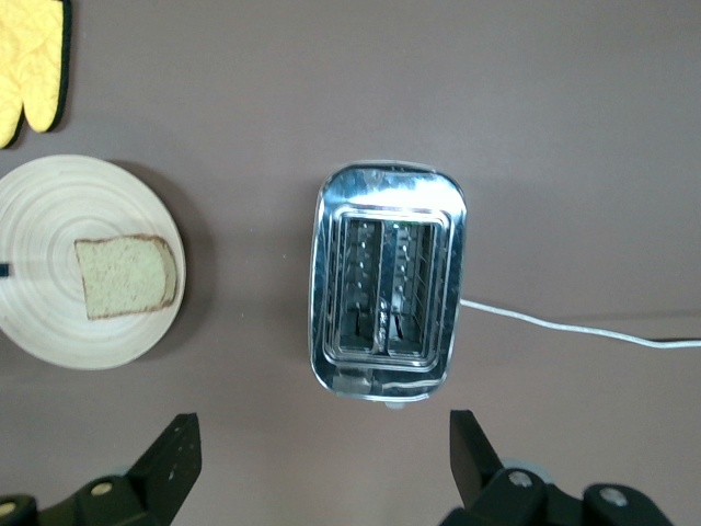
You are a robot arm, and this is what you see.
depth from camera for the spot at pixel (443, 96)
57.0cm
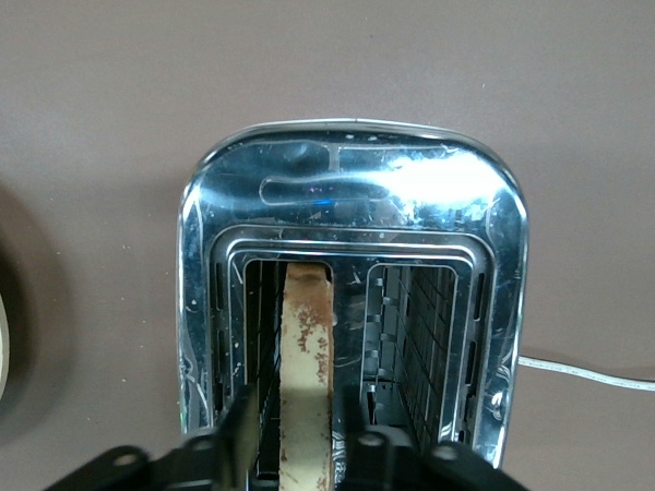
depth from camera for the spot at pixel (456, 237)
17.1cm
